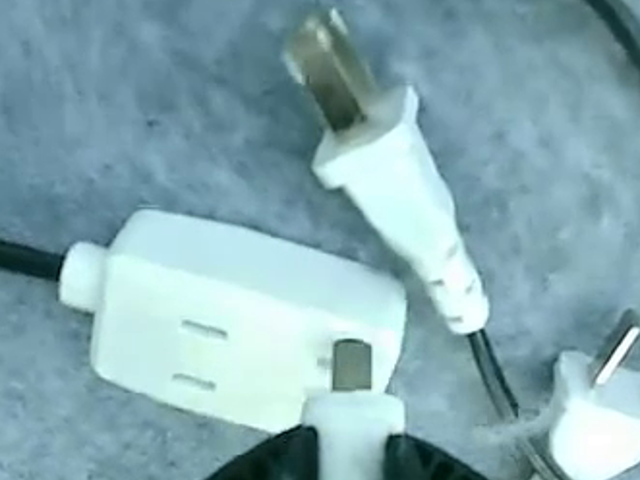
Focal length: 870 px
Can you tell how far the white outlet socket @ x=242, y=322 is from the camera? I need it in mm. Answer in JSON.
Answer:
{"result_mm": 147}
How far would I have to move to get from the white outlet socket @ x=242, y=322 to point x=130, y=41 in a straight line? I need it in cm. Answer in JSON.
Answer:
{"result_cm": 5}
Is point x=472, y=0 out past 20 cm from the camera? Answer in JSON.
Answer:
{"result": false}
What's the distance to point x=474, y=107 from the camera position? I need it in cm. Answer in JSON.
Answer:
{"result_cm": 14}
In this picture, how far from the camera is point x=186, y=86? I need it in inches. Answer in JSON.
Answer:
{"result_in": 6}
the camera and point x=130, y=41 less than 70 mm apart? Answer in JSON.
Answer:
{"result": false}
